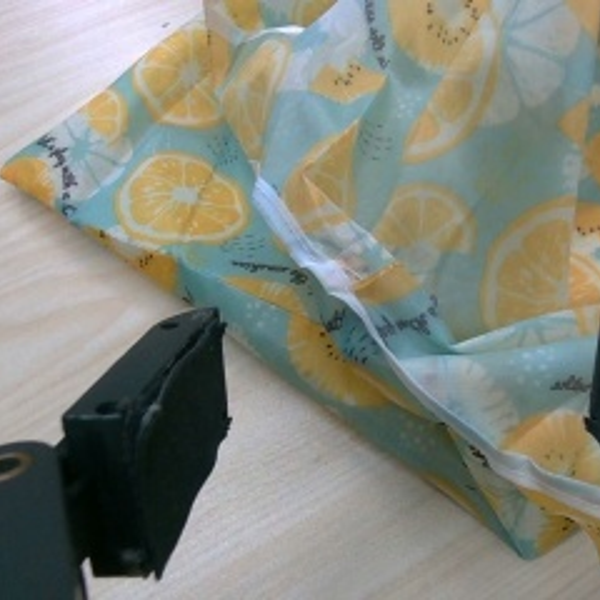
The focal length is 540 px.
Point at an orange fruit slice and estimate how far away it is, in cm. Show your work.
Position in the image: (181, 203)
Edges: (116, 198), (243, 198)
Apparent span = 243 - 116 = 127 px
Real span ≈ 5.3 cm
Depth = focal length * real span / apparent span = 540 * 5.3 / 127 = 22.5 cm
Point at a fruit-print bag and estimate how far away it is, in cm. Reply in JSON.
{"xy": [406, 176], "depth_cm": 16.6}
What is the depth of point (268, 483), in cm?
18.0
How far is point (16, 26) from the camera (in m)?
0.295
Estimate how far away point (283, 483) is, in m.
0.180
